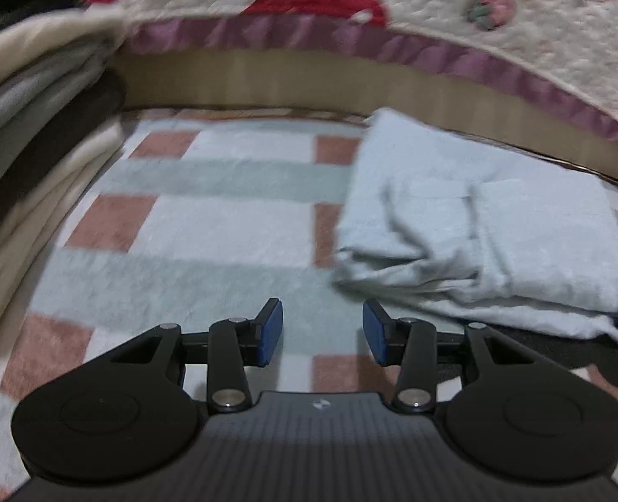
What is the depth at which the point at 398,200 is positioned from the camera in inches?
9.01

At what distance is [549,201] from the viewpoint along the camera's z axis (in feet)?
0.82

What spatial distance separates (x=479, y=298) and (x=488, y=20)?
0.35 m

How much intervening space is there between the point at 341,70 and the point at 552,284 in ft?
1.09

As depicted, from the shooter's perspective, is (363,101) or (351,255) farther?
(363,101)

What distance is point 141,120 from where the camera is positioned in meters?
0.36

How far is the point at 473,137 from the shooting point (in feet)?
1.27

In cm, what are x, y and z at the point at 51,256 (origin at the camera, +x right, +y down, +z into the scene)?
(-20.4, 0.9, 18.7)

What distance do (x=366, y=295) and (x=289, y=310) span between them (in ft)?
0.17

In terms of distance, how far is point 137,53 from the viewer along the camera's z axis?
31.1 centimetres

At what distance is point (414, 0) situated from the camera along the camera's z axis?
0.876 feet

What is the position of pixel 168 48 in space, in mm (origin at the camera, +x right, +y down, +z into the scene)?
(-182, -253, 309)

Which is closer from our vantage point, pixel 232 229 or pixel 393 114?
pixel 232 229

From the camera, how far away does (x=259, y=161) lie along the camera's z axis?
297mm

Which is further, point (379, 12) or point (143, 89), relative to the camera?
point (143, 89)

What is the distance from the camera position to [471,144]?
1.004 feet

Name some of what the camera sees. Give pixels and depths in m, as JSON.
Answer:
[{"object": "pale blue garment", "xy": [463, 224], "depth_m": 0.215}, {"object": "beige board", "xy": [273, 81], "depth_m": 0.361}, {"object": "checked blanket", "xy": [214, 224], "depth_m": 0.232}]

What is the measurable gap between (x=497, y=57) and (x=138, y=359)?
465mm
